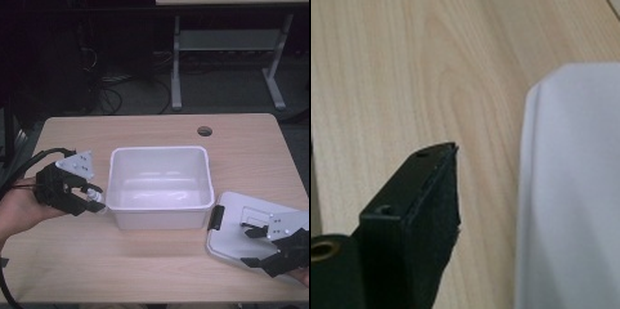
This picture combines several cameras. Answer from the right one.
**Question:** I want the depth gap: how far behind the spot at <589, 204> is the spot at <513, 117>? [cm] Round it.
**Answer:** 5 centimeters

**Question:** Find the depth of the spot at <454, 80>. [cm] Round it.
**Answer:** 20 centimeters

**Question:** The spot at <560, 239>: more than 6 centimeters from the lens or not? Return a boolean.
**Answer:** true

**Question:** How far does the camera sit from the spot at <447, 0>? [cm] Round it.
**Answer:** 23 centimeters

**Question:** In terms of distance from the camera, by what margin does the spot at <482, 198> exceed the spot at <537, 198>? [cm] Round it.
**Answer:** 3 centimeters

